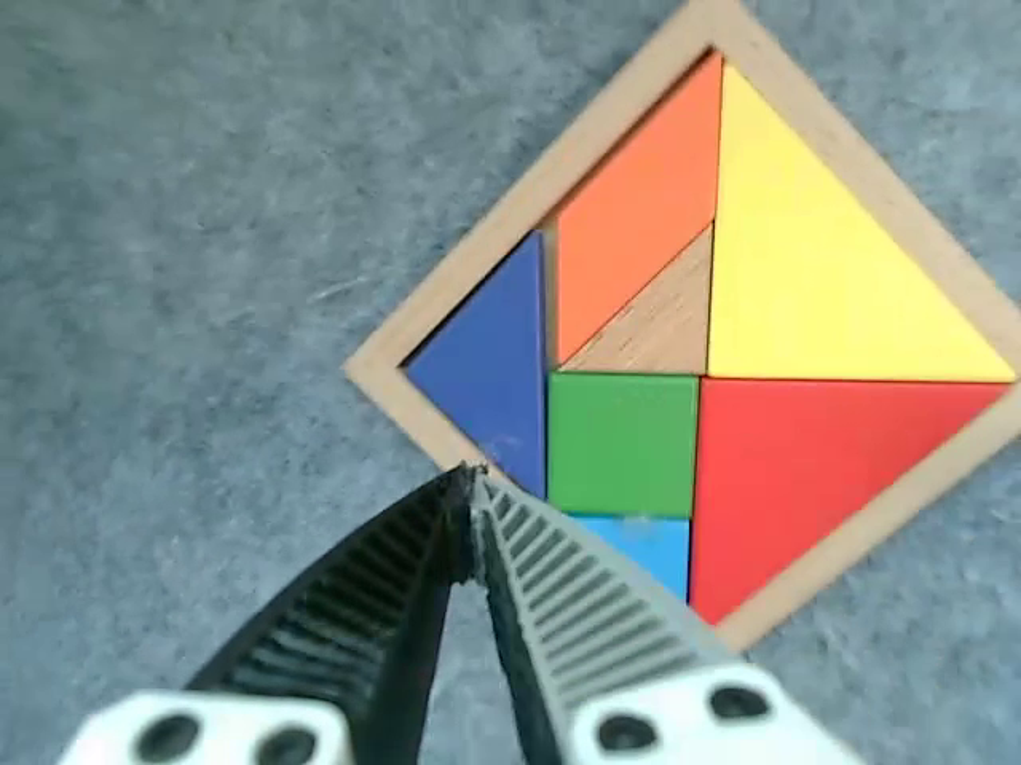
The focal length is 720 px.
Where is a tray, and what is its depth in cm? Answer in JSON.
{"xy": [520, 220], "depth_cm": 16.8}
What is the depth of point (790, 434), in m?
0.168
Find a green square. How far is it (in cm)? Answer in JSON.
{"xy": [621, 443], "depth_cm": 17.4}
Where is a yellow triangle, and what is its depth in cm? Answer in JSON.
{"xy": [830, 254], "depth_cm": 15.9}
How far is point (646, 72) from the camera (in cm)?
15.8
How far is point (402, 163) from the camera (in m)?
0.174
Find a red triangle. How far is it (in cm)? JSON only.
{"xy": [814, 462], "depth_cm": 16.9}
